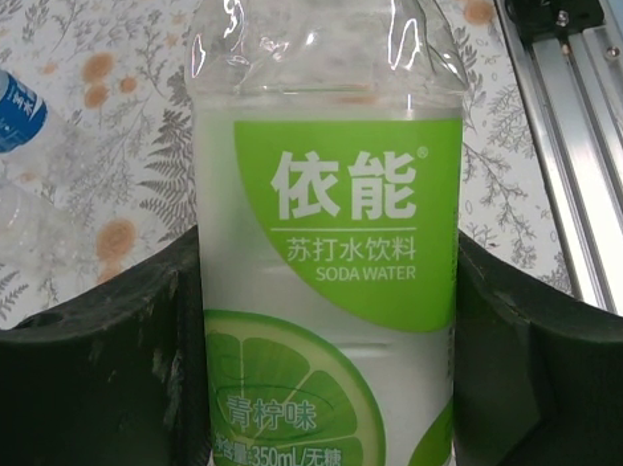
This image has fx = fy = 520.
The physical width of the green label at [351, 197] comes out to 0.04 m.
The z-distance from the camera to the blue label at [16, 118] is 0.44 m.
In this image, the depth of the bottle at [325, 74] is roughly 0.09 m.
